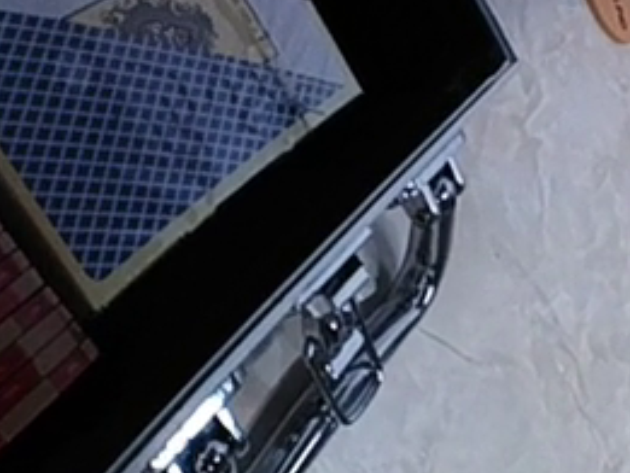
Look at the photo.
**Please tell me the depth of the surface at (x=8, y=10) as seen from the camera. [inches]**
5.7 inches

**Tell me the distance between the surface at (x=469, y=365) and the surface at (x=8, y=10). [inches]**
6.4 inches

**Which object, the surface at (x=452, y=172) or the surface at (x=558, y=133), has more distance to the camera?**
the surface at (x=558, y=133)

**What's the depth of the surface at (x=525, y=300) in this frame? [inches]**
10.7 inches

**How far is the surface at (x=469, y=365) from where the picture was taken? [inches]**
9.7 inches

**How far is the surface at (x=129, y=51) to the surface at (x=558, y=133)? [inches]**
7.8 inches

